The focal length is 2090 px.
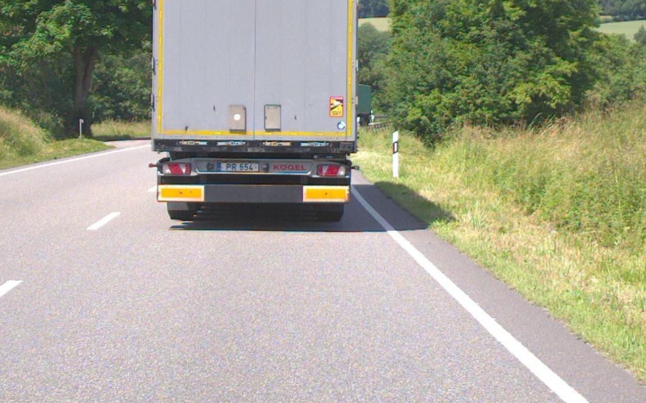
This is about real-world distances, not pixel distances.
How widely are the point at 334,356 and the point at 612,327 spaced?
2331 mm

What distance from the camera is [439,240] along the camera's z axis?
24.5m

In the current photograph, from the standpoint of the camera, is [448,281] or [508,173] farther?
[508,173]

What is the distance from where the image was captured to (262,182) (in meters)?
26.4

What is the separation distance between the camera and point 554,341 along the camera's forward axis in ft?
46.2

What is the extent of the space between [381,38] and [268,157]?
4.05 m

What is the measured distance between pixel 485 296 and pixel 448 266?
3.01 meters

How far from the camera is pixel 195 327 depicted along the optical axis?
14.6 metres

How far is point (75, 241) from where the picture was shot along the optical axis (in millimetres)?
23343

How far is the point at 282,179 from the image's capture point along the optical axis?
27814mm

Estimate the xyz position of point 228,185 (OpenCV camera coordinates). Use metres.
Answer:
(-1.17, -0.20, 25.90)

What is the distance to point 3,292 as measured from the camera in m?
17.1

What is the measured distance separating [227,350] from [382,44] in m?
12.0

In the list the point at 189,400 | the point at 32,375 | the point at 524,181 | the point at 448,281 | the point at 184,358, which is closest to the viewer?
the point at 189,400

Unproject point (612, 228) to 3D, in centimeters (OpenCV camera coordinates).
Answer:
(352, 32, 2559)

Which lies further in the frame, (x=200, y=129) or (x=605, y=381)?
(x=200, y=129)

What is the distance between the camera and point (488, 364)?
1275cm

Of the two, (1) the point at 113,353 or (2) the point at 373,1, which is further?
(2) the point at 373,1

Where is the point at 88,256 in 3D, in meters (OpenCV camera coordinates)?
(-2.39, 0.55, 21.35)

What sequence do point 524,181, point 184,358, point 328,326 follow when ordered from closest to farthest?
point 184,358
point 328,326
point 524,181

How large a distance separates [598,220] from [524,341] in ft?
43.2

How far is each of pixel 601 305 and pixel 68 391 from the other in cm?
570

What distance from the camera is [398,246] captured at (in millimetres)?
24182
